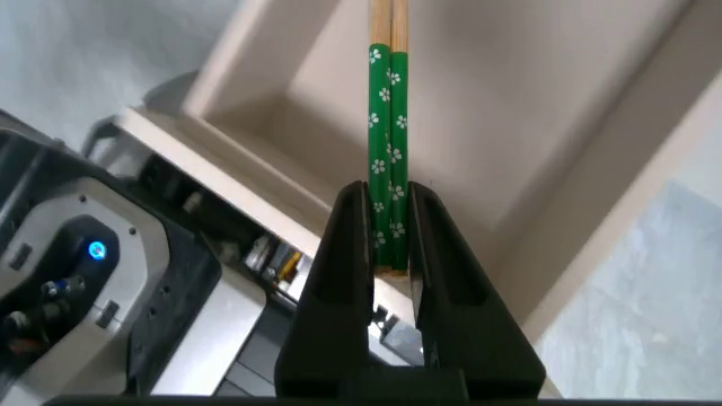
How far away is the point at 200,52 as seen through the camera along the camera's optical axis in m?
0.823

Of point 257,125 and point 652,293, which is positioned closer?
point 257,125

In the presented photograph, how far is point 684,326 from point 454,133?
2.360 ft

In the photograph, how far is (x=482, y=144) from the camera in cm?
43.0

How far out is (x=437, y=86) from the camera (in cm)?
42.8

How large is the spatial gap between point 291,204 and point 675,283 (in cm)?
83.3

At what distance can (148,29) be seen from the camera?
33.04 inches

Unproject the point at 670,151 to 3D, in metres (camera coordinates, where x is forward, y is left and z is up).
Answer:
(0.271, -0.229, 0.037)

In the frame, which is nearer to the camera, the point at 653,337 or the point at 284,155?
the point at 284,155

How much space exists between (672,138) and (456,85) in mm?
215

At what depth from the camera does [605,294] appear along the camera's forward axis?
0.765 m

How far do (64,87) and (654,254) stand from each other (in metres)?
1.387

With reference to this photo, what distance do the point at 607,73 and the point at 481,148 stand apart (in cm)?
15.9

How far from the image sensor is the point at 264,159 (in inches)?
13.80

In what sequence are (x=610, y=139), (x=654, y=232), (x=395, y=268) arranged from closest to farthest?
(x=395, y=268), (x=610, y=139), (x=654, y=232)

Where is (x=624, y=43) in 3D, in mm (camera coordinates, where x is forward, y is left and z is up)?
(407, -292, 175)

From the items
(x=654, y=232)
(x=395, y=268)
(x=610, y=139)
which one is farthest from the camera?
(x=654, y=232)

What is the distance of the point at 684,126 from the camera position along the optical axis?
267 millimetres

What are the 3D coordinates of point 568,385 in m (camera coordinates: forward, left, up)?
(0.798, -0.451, -0.400)

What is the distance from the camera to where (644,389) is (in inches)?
30.59

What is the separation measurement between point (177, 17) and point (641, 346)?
123.0 centimetres

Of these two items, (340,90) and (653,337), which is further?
(653,337)

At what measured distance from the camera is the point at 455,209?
443 mm
